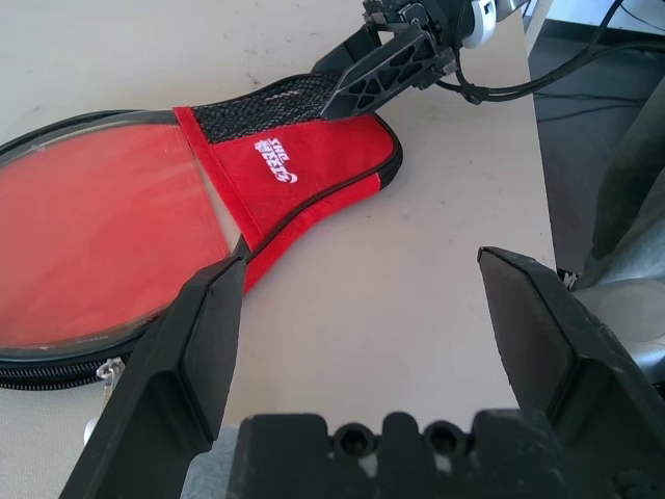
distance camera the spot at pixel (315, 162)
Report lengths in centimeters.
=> 29.3cm
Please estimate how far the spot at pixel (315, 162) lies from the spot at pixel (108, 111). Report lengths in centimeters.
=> 16.9cm
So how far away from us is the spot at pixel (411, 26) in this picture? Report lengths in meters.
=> 0.269m
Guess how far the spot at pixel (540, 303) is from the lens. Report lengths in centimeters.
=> 9.0cm
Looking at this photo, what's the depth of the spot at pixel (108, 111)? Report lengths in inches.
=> 12.5in
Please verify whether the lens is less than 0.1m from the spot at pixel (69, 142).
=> no
